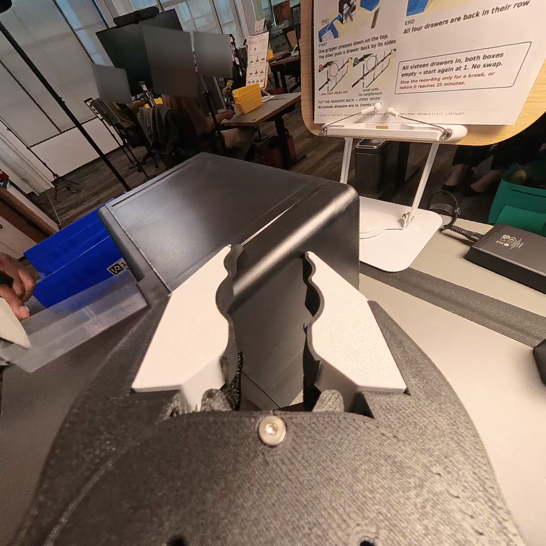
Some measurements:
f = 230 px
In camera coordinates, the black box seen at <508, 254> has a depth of 0.304 metres.
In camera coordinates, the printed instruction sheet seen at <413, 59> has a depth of 0.282 metres.
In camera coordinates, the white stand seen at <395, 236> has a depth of 0.406 metres.
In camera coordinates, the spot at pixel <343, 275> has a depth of 0.210 metres.
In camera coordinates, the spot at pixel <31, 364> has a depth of 0.258 metres.
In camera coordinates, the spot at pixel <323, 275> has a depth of 0.110 metres.
